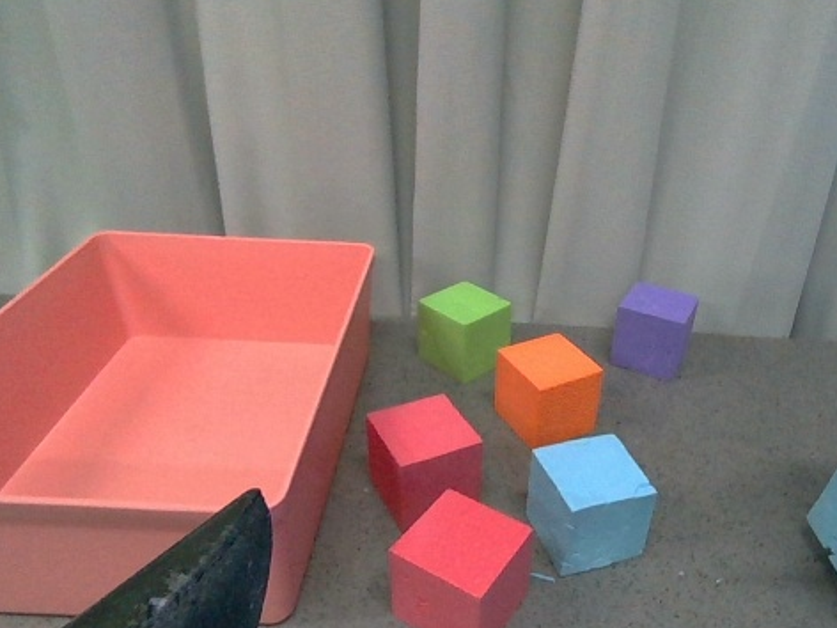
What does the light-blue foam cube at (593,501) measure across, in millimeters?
About 86 millimeters

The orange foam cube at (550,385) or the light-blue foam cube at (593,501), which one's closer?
The light-blue foam cube

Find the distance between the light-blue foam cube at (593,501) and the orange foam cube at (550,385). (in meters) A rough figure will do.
About 0.13 meters

